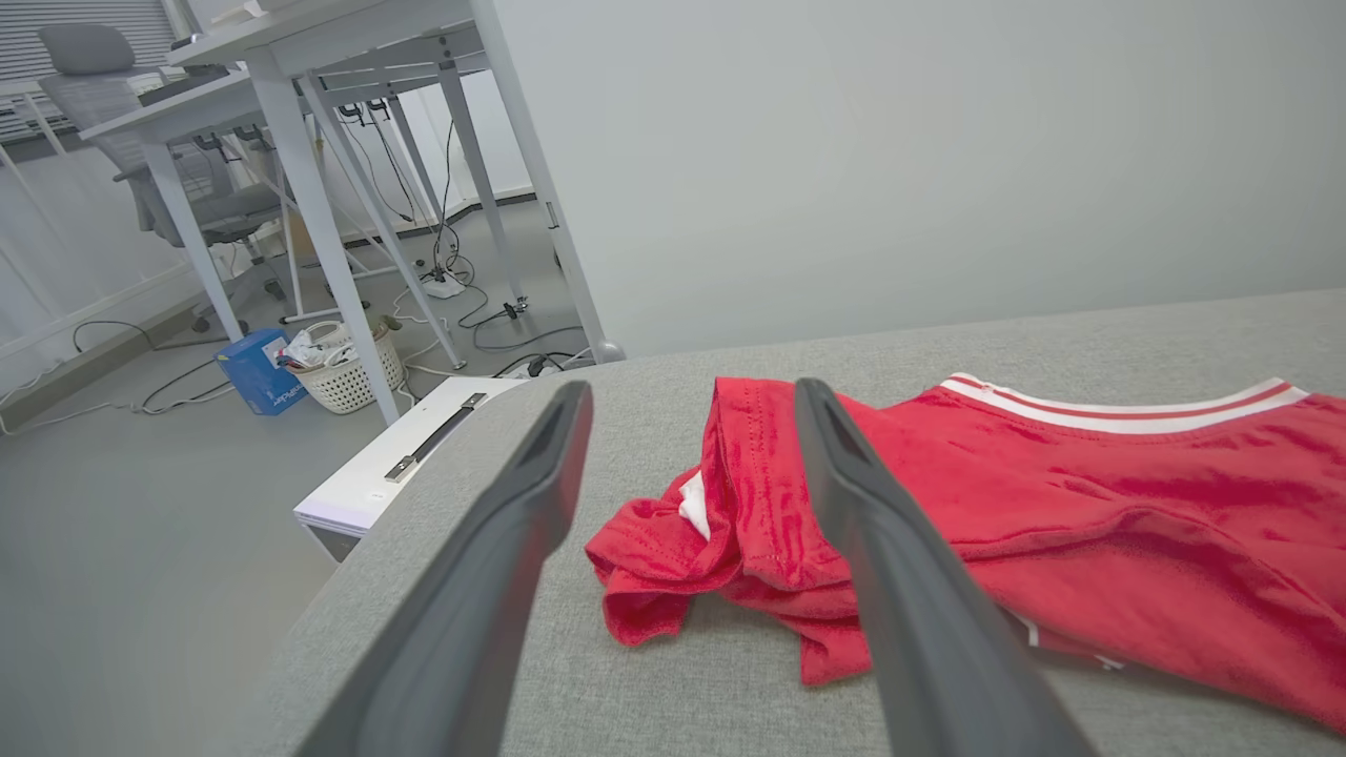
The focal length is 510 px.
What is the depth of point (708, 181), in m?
0.583
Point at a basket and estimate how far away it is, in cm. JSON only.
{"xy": [333, 382], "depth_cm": 121.2}
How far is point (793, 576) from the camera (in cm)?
18.9
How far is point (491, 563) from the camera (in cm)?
6.7
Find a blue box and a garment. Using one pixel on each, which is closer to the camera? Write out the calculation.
Blue box: pixel (268, 387), depth: about 130.4 cm
Garment: pixel (1142, 522), depth: about 17.0 cm
Compare the depths: 17.0 < 130.4
Closer to the camera: garment
